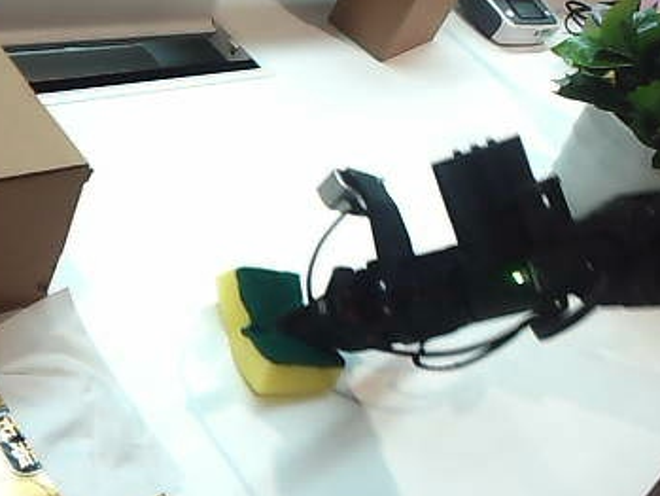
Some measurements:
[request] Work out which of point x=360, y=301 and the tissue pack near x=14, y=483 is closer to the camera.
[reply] The tissue pack near x=14, y=483
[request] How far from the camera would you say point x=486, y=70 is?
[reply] Approximately 48.4 in
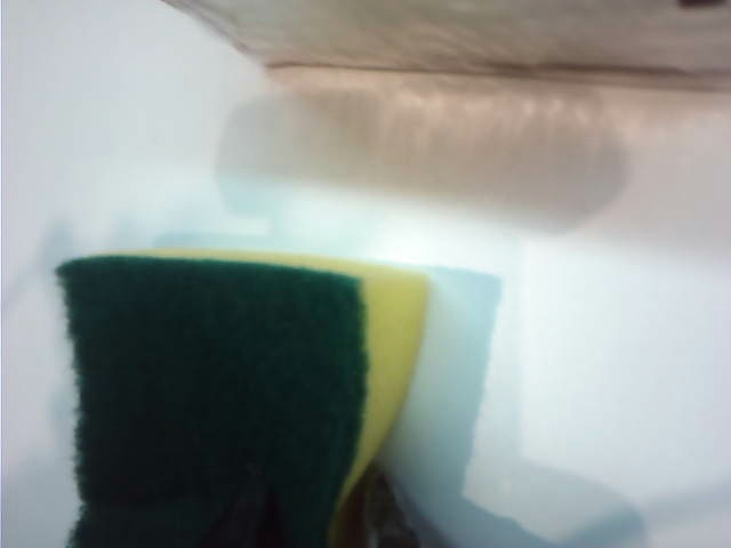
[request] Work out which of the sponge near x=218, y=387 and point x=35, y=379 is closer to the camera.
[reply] The sponge near x=218, y=387
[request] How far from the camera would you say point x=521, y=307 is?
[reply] Approximately 3.5 in
